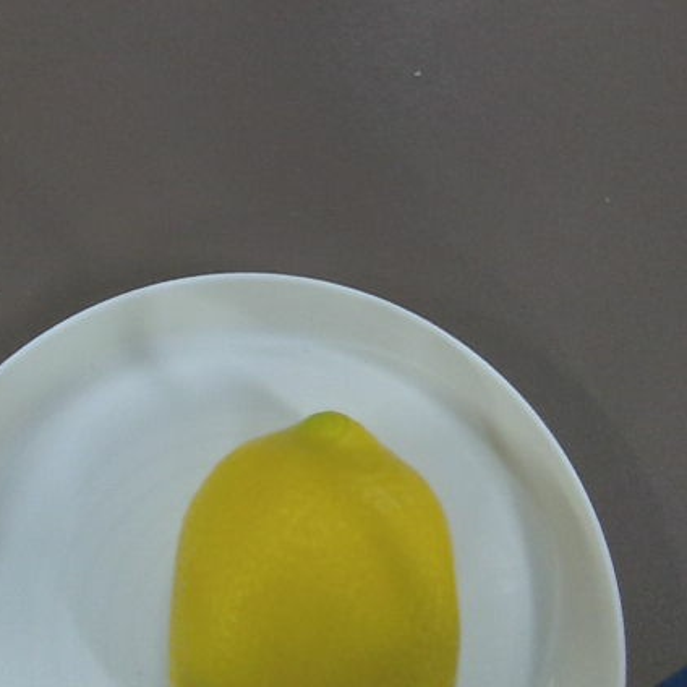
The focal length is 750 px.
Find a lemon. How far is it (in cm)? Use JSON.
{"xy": [315, 556], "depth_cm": 16.4}
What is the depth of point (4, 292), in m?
0.209
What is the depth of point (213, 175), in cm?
21.2
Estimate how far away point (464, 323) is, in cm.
20.6
